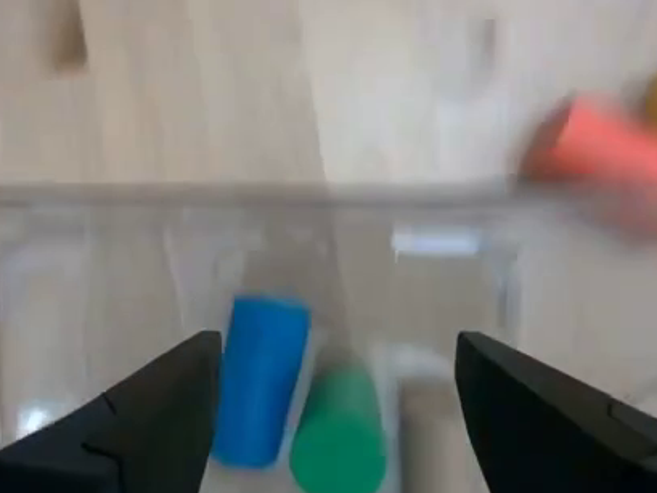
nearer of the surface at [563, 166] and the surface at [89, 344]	The surface at [563, 166]
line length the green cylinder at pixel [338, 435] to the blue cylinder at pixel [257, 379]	3.9 centimetres
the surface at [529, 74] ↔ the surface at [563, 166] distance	4.6 centimetres
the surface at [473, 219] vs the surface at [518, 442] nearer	The surface at [518, 442]
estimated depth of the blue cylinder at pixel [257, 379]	19.3 centimetres
